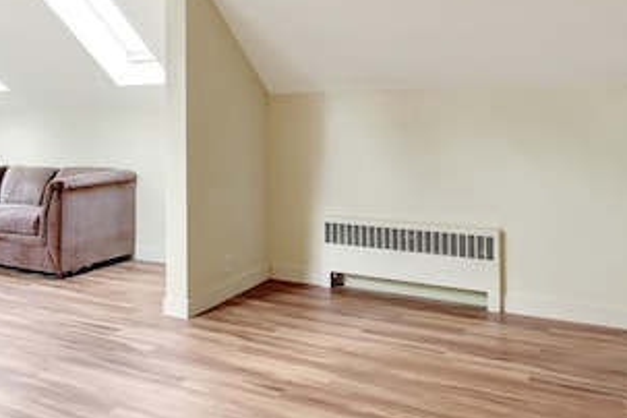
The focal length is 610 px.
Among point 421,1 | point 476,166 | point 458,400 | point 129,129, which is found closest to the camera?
point 458,400

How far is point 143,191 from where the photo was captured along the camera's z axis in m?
5.31

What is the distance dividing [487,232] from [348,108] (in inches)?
47.2

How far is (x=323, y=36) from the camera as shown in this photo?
3977 mm

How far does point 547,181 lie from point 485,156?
37 centimetres

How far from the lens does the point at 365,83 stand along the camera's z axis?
435cm

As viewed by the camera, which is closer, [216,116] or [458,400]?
[458,400]

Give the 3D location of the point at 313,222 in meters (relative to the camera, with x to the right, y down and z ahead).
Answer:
(-0.03, 0.08, 4.65)

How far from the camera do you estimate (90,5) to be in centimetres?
456

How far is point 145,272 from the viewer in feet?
16.1

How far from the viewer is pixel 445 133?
4284mm

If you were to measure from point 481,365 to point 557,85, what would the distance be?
176 cm

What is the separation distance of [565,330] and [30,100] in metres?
4.76

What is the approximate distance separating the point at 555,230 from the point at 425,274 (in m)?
0.81

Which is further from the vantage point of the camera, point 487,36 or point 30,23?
point 30,23

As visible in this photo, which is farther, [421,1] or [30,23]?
[30,23]

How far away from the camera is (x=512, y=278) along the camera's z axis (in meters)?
4.24

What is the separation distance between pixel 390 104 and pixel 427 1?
3.03 feet

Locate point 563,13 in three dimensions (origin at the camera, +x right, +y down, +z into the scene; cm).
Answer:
(127, -104, 350)

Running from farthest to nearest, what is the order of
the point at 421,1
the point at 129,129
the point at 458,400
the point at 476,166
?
the point at 129,129, the point at 476,166, the point at 421,1, the point at 458,400

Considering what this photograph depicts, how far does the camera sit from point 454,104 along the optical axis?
424cm

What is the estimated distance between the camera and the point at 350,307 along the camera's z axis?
4.20 meters

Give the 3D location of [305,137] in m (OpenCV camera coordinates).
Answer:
(-0.08, -0.54, 4.60)
